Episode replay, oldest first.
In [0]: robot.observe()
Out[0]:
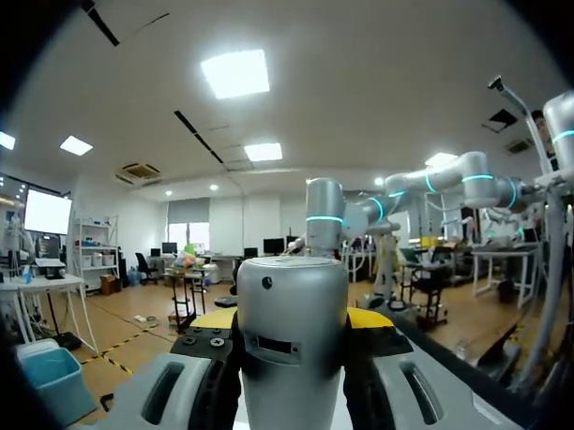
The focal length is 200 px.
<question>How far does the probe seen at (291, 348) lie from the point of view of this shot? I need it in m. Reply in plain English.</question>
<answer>The camera is separated from the probe seen at (291, 348) by 0.06 m.</answer>
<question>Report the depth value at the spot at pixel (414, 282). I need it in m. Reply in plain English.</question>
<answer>The camera's distance to the spot at pixel (414, 282) comes out to 2.14 m.</answer>
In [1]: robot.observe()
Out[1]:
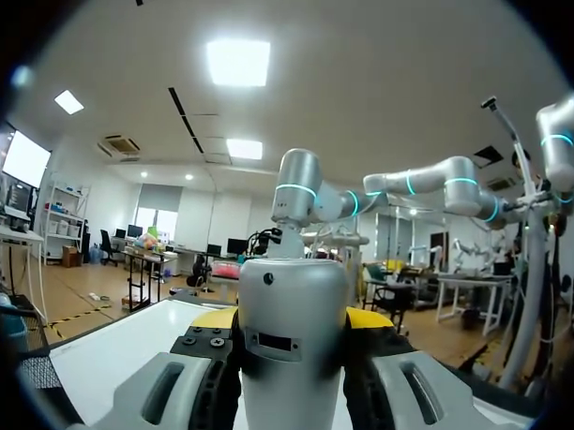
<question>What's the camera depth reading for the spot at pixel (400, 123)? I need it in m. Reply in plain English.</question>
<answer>Seen from the camera, the spot at pixel (400, 123) lies at a depth of 2.06 m.</answer>
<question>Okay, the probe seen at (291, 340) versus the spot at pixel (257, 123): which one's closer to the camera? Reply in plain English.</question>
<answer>Between the probe seen at (291, 340) and the spot at pixel (257, 123), the lens is nearest to the probe seen at (291, 340).</answer>
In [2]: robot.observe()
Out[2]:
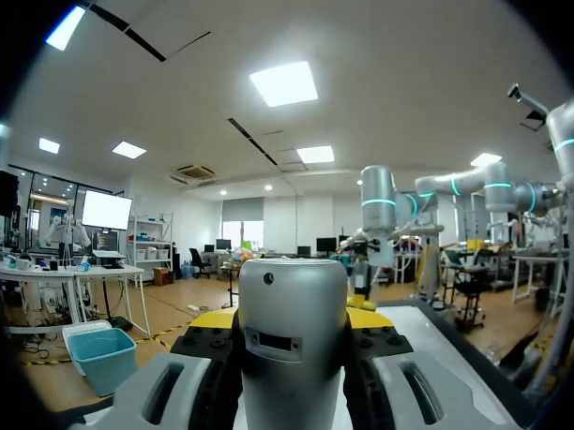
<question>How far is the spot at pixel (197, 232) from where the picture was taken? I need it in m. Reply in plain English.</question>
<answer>From the viewpoint of this photo, the spot at pixel (197, 232) is 5.55 m away.</answer>
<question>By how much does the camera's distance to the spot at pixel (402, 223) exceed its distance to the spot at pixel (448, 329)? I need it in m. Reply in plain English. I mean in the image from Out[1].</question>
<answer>Measured from the camera, the spot at pixel (402, 223) sits behind the spot at pixel (448, 329) by 2.72 m.</answer>
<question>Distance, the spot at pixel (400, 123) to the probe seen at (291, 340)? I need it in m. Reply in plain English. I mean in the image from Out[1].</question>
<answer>The real-world distance between the spot at pixel (400, 123) and the probe seen at (291, 340) is approximately 2.77 m.</answer>
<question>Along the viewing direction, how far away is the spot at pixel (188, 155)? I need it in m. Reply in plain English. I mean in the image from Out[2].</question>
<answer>The spot at pixel (188, 155) has a depth from the camera of 3.25 m.</answer>
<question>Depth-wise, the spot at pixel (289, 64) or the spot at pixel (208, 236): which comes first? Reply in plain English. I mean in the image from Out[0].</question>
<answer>Comparing the spot at pixel (289, 64) and the spot at pixel (208, 236), the smaller distance from the camera belongs to the spot at pixel (289, 64).</answer>
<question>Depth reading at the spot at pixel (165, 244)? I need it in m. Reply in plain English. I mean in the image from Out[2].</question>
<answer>Looking through the camera, the spot at pixel (165, 244) is about 4.39 m away.</answer>
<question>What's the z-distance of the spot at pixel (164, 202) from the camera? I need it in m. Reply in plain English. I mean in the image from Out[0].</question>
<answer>Relative to the camera, the spot at pixel (164, 202) sits at a depth of 5.27 m.</answer>
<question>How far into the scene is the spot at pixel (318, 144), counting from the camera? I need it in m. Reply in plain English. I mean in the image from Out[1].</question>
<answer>The spot at pixel (318, 144) appears at a camera distance of 2.93 m.</answer>
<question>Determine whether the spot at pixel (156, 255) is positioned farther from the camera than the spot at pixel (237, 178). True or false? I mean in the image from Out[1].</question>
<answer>False.</answer>
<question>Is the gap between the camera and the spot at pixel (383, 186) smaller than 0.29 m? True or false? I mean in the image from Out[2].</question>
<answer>False.</answer>
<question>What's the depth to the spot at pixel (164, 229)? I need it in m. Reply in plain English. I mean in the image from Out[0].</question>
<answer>The spot at pixel (164, 229) appears at a camera distance of 5.11 m.</answer>
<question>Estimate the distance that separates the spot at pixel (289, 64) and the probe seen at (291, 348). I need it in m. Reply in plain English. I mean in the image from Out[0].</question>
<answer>A straight line from the spot at pixel (289, 64) to the probe seen at (291, 348) would be 2.06 m long.</answer>
